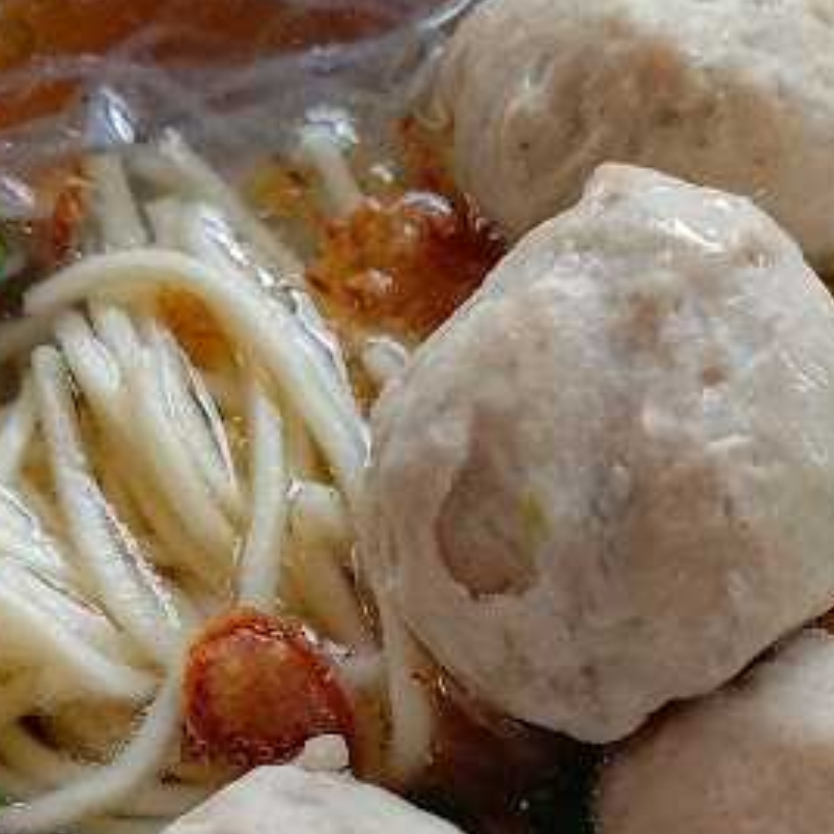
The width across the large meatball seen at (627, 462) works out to forty-three millimetres.
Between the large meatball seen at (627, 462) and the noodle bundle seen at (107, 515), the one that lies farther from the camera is the noodle bundle.
